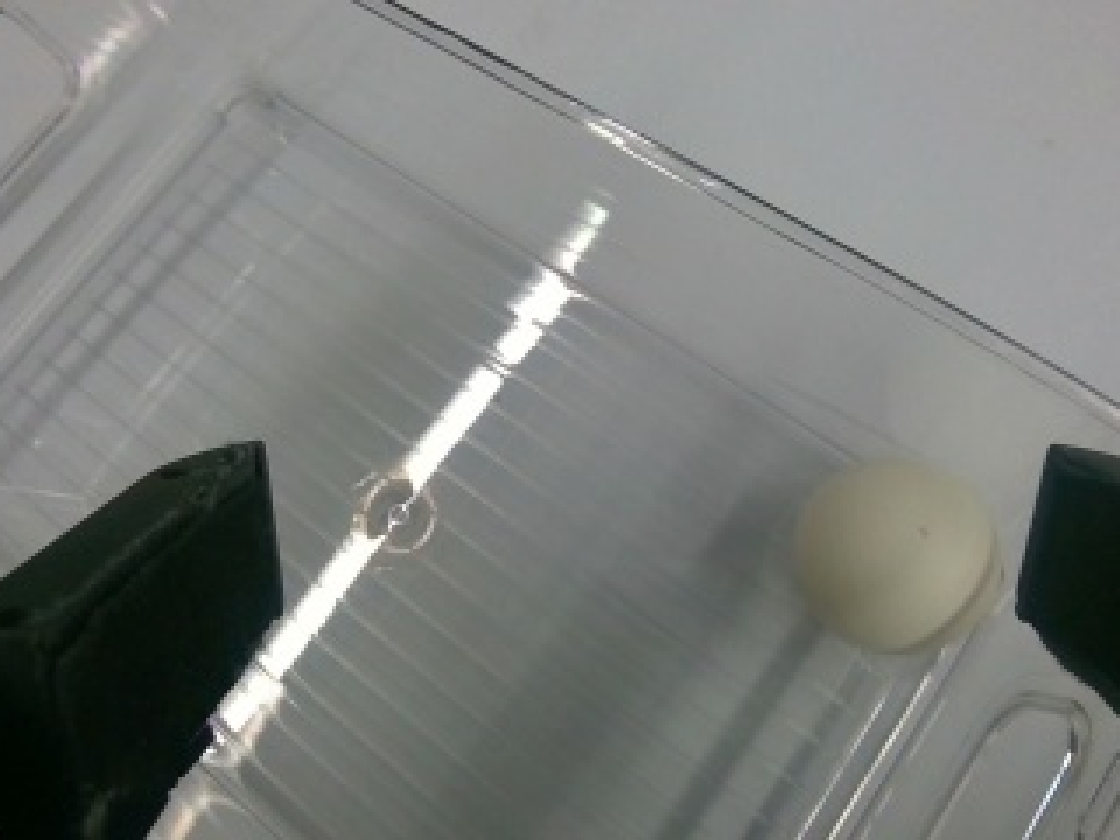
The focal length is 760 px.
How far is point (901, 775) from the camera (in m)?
0.168
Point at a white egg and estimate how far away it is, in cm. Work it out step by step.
Location: (897, 554)
Endpoints: (894, 463), (894, 652)
Size in the image = 652 − 463 = 189 px
Real size ≈ 4.0 cm
Distance from the camera = focal length × real size ÷ size in the image = 760 × 4.0 ÷ 189 = 16.1 cm
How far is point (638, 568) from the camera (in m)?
0.183
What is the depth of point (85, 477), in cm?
20.3
